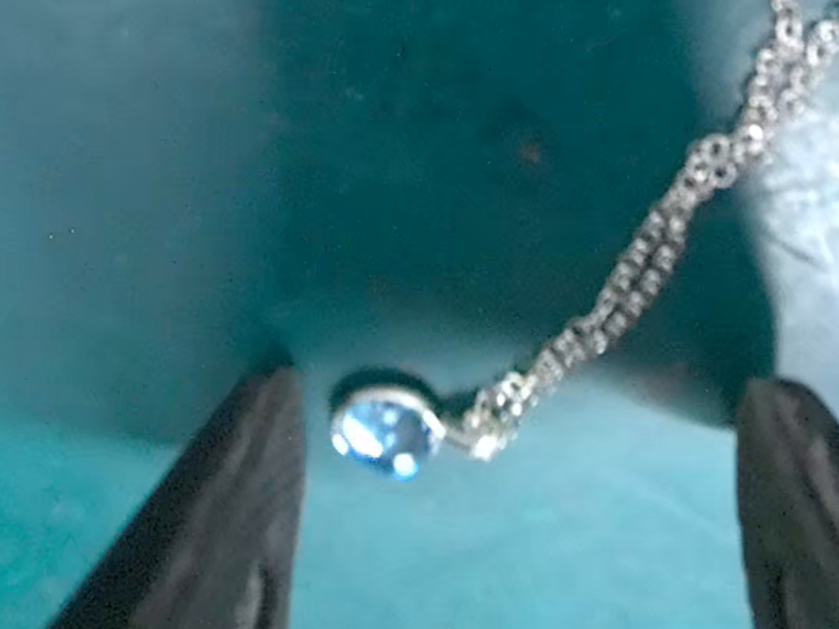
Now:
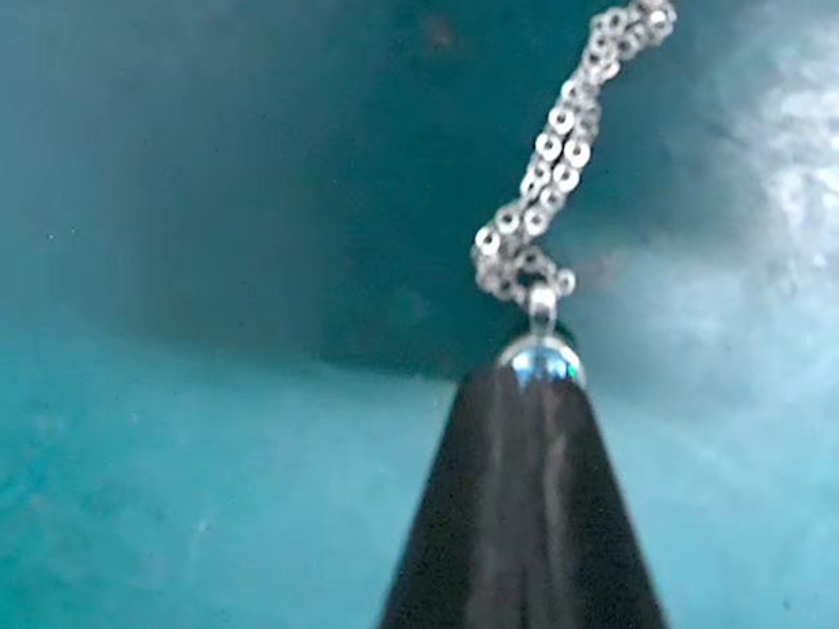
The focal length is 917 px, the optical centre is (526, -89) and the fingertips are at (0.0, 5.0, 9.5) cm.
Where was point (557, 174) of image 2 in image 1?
[636, 292]
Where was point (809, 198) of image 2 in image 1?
out of view
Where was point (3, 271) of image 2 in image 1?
[17, 362]
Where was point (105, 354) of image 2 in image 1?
[126, 448]
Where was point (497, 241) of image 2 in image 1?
[564, 354]
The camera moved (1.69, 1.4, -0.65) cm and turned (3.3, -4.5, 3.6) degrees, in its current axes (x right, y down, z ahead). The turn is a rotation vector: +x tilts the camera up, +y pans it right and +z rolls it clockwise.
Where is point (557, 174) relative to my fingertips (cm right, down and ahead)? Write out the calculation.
In image 1: (636, 292)
Lens distortion: small
Corrected for the turn = (636, 292) rotated by (-3.3, 4.5, -3.6) degrees = (740, 351)
Parallax in x = 740 - 557 = 183 px
Pixels from centre = 740 - 526 = 214 px
Depth = (focal length * move right - pixels from centre * move ahead) / parallax = (917 * 1.69 - 214 * (-0.65)) / 183 = (1549.73 - (-139.1)) / 183 = 1688.83 / 183 = 9.2 cm
Right of the camera = (x - centre x) * depth / focal length = (557 - 526) * 9.2 / 917 = 0.3 cm
Down from the camera = (y - centre y) * depth / focal length = (174 - (-89)) * 9.2 / 917 = 2.6 cm
Offset = (right, down, depth) - fingertips = (0.3, 2.6, 9.2) - (0.0, 5.0, 9.5) = (0.3, -2.4, -0.3) cm
Between the fingers? no
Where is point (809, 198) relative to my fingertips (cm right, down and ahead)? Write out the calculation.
In image 1: out of view, so can't triangulate
Depth ~ 9.4 cm
Right of the camera ~ 2.9 cm
Down from the camera ~ 2.7 cm
Offset = (right, down, depth) - fingertips = (2.9, 2.7, 9.4) - (0.0, 5.0, 9.5) = (2.9, -2.3, -0.1) cm
Between the fingers? no
